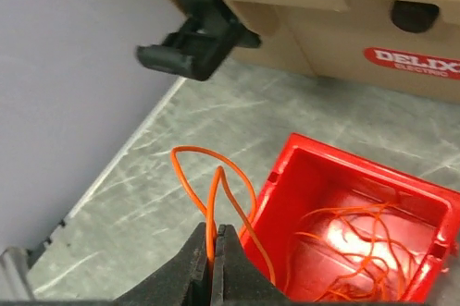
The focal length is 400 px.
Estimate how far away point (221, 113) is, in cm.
41.7
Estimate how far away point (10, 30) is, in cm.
35.9
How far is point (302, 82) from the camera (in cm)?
38.3
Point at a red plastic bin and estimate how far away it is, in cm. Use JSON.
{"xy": [320, 177], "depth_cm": 31.2}
